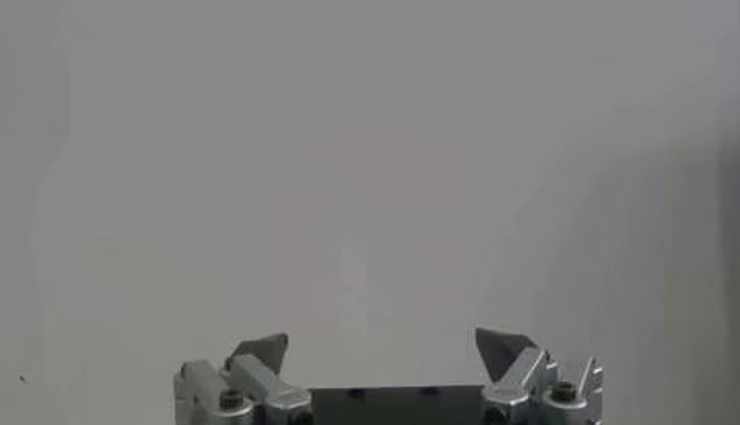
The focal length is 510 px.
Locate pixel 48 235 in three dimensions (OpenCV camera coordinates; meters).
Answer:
(-0.314, 0.023, 0.495)

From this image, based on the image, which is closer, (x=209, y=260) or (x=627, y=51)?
(x=209, y=260)

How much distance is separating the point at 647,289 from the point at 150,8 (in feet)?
1.971

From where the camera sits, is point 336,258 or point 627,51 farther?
point 627,51

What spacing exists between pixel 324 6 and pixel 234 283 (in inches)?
11.99

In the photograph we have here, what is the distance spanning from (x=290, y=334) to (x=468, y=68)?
0.337 metres

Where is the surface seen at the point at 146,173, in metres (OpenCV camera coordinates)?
(-0.224, -0.038, 0.511)

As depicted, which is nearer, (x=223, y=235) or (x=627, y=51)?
(x=223, y=235)

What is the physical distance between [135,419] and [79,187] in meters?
0.234

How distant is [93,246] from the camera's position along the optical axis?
0.498 m

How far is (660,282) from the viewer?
547mm

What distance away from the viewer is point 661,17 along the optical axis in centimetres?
58.7

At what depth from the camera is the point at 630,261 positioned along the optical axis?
1.795 feet

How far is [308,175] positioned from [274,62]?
123 mm

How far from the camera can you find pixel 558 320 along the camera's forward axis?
1.743 ft

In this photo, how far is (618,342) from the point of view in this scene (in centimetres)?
53.4

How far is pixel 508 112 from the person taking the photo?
0.555 meters

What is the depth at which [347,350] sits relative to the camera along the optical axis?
50.9 cm

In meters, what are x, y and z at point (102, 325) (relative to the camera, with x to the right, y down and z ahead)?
(-0.261, 0.111, 0.492)

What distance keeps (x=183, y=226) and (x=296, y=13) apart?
251mm

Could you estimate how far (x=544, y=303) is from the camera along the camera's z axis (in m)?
0.532
